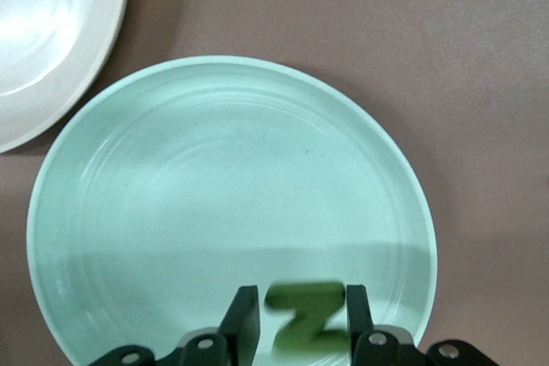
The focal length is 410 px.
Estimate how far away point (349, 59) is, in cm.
20.1
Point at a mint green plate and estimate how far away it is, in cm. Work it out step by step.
Position in the image: (213, 175)
Edges: (28, 221), (420, 189)
Size in the image = √((420 − 28)² + (221 − 189)²) = 393 px
Actual size ≈ 18.8 cm
Depth = focal length × actual size ÷ size in the image = 410 × 18.8 ÷ 393 = 19.6 cm
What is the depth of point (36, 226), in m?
0.197
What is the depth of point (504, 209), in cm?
21.1
